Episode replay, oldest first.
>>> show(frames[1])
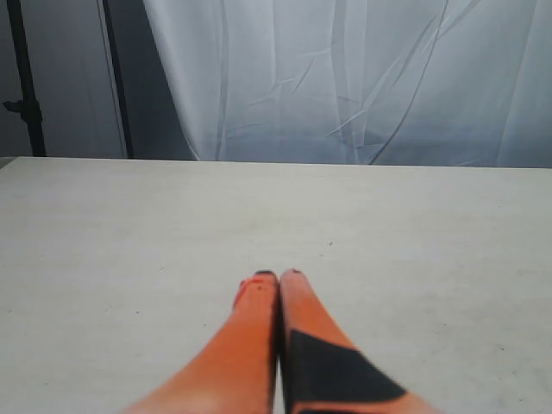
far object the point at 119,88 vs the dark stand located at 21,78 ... the point at 119,88
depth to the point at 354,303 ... 40.5 cm
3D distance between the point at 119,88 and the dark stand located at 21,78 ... 30.9 cm
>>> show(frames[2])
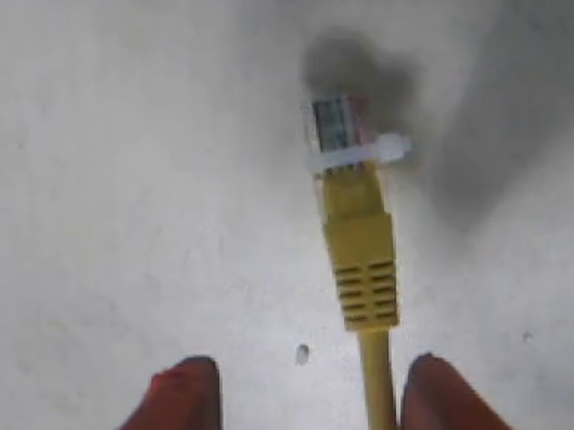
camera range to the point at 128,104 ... 13.2 cm
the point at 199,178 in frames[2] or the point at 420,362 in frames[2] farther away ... the point at 199,178 in frames[2]
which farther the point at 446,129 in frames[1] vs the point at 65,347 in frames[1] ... the point at 446,129 in frames[1]
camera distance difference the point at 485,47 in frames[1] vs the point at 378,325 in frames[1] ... 29.0 cm
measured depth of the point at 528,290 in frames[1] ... 42.7 cm
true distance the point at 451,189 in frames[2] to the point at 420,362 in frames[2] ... 3.2 cm
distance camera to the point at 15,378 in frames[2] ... 17.8 cm
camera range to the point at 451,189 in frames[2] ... 12.7 cm
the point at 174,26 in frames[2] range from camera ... 12.2 cm
